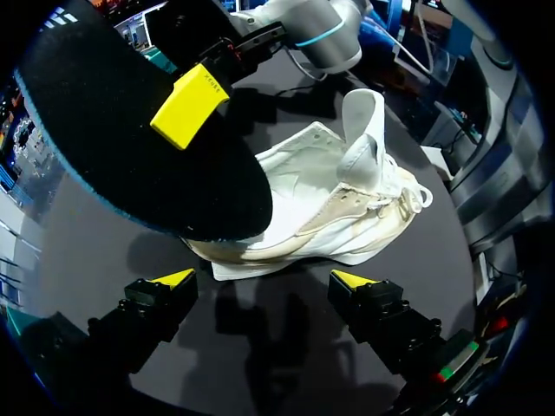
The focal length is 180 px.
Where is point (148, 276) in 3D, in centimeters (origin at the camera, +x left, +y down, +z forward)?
(15.1, 8.7, 18.0)

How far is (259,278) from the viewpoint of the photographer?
0.616 feet

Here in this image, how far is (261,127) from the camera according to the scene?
304 millimetres

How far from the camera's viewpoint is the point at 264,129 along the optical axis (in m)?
0.301

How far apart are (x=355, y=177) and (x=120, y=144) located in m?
0.117

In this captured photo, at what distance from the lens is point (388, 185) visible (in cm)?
13.2

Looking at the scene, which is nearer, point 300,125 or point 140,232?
point 140,232

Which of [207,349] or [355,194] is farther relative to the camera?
[207,349]

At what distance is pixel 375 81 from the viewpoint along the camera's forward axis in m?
2.327

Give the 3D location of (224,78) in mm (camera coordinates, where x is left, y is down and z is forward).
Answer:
(25, -71, 81)

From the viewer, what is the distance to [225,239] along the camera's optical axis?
0.084 meters

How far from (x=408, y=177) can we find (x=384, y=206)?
2.90 inches

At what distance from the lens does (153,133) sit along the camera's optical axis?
6.1 cm

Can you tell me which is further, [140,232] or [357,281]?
[140,232]

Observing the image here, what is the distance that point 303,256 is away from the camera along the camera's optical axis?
0.142 m

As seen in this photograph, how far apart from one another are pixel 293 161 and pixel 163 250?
0.608ft

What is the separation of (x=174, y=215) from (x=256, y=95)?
0.395 m

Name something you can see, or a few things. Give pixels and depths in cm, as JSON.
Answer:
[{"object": "insole", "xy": [131, 130], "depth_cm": 5.1}]
